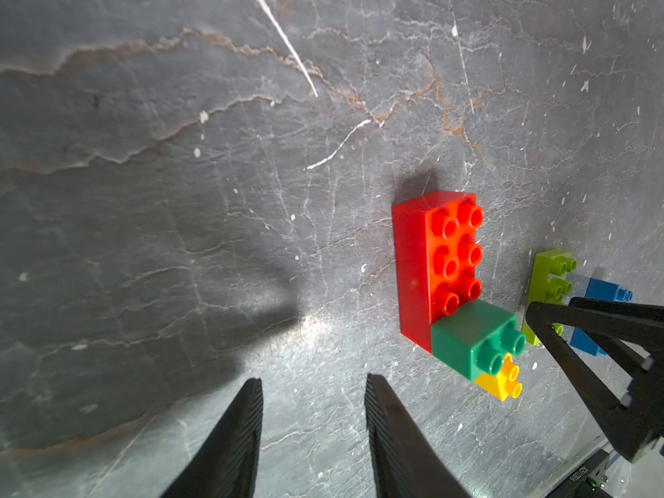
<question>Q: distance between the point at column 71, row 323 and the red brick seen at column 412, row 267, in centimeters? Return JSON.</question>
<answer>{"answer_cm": 11.9}</answer>
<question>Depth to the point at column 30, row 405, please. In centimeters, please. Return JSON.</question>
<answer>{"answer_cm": 7.1}</answer>
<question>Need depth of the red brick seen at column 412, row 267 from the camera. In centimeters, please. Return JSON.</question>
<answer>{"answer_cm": 12.5}</answer>
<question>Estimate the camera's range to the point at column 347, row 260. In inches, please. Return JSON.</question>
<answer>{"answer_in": 4.7}</answer>
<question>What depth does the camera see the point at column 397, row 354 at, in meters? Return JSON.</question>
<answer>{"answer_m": 0.150}</answer>
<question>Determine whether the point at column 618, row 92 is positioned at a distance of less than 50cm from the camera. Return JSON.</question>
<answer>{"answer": true}</answer>
